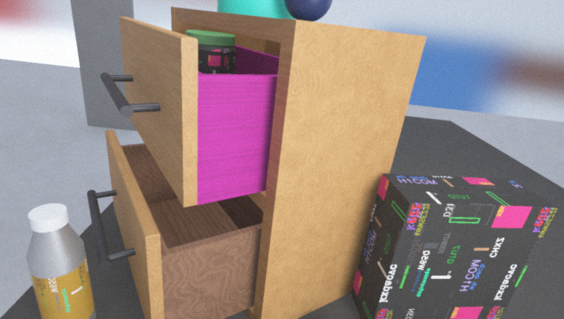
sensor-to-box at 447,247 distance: 34.0 cm
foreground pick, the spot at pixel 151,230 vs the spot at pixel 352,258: the spot at pixel 151,230
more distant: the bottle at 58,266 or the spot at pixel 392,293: the spot at pixel 392,293
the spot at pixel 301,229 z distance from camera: 33.4 cm
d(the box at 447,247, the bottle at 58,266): 39.2 cm
